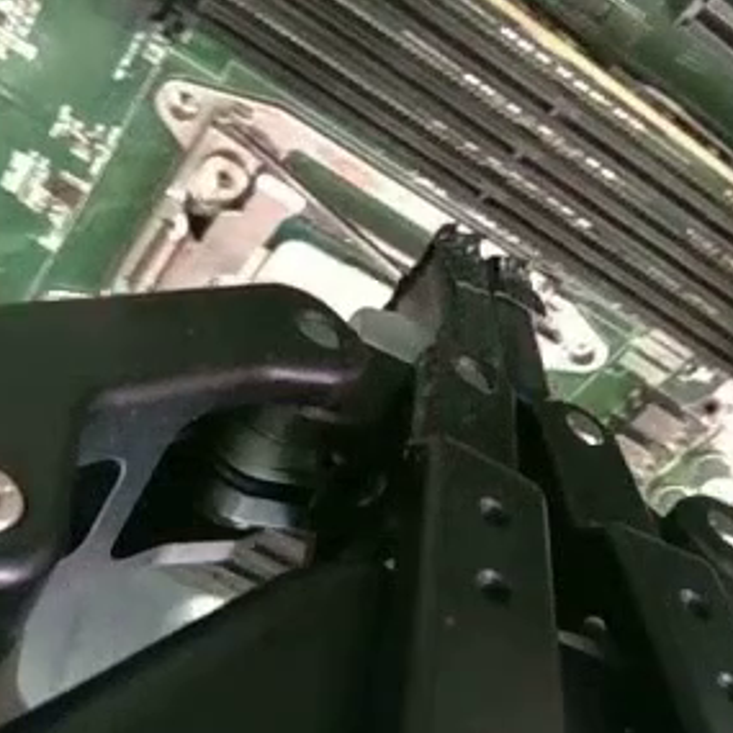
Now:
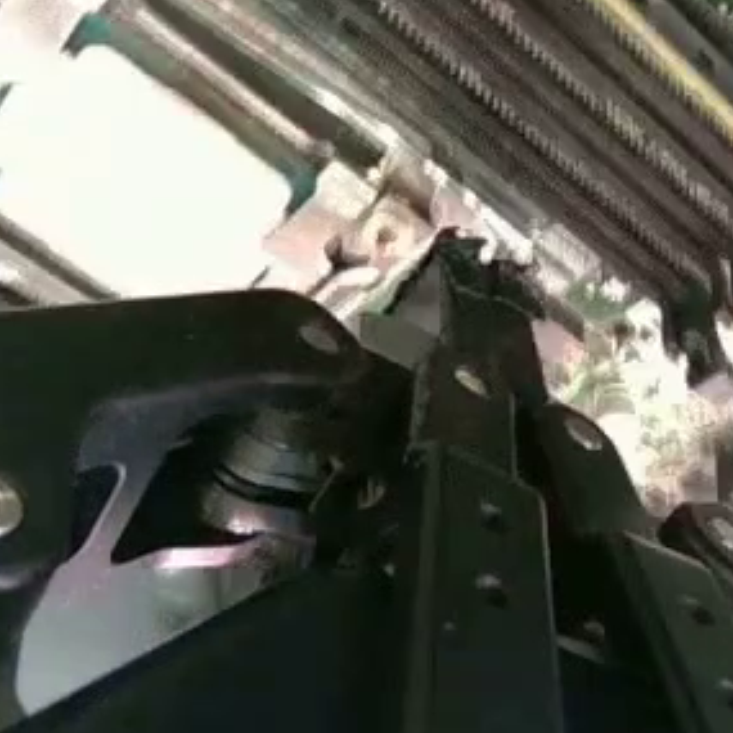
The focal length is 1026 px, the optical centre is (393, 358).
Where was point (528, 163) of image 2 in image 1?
[631, 287]
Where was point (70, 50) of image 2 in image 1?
[269, 246]
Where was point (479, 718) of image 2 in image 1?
on the gripper
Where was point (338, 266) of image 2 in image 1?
hidden
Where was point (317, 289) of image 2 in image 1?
hidden
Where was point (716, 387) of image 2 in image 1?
out of view
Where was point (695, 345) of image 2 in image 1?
out of view
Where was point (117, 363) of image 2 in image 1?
on the gripper
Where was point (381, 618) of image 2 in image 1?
on the gripper
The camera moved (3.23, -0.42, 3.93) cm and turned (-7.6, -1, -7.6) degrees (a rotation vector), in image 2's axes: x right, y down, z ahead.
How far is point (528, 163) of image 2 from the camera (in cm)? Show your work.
Match in image 1: (631, 287)
Lens distortion: small
Corrected for the turn = (631, 287) rotated by (7.6, 1, 7.6) degrees = (671, 182)
Disparity in x = 671 − 528 = 143 px
Pixels from centre = 671 − 393 = 278 px
Depth = (focal length × move right − pixels from centre × move ahead) / disparity = (1026 × 3.23 − 278 × 3.93) / 143 = (3313.98 − 1092.54) / 143 = 2221.44 / 143 = 15.5 cm
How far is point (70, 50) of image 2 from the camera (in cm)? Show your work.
Match in image 1: (269, 246)
Lens distortion: small
Corrected for the turn = (269, 246) rotated by (7.6, 1, 7.6) degrees = (310, 91)
Disparity in x = 310 − 70 = 240 px
Pixels from centre = 310 − 393 = -83 px
Depth = (focal length × move right − pixels from centre × move ahead) / disparity = (1026 × 3.23 − (-83) × 3.93) / 240 = (3313.98 − (-326.19)) / 240 = 3640.17 / 240 = 15.2 cm
